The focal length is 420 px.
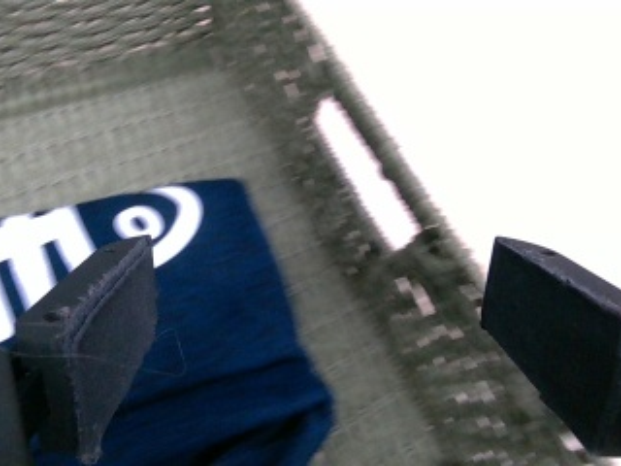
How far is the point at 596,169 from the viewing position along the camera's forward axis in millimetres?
349

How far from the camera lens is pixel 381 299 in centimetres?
22.6

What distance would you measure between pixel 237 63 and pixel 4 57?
15.0 centimetres

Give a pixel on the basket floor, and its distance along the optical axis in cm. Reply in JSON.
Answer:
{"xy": [65, 146], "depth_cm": 26.0}

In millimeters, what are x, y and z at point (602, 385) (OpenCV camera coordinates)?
(47, 25, 71)

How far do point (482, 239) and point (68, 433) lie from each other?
0.931 feet

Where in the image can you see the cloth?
(193,321)

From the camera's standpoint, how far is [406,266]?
0.619ft

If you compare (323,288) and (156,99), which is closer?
(323,288)

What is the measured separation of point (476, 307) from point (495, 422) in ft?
0.180

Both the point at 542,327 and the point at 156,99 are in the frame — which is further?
the point at 156,99

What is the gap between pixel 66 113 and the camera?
0.270 metres

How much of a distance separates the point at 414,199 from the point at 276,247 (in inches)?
4.61

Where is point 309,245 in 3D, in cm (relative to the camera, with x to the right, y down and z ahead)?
(-0.1, 0.8, 26.5)

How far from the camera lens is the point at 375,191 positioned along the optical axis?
0.292m

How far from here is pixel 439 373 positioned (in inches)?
7.86

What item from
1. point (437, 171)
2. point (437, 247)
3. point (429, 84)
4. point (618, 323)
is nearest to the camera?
point (618, 323)

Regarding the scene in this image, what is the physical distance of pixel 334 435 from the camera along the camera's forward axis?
0.733ft

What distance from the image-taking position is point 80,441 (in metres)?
0.065
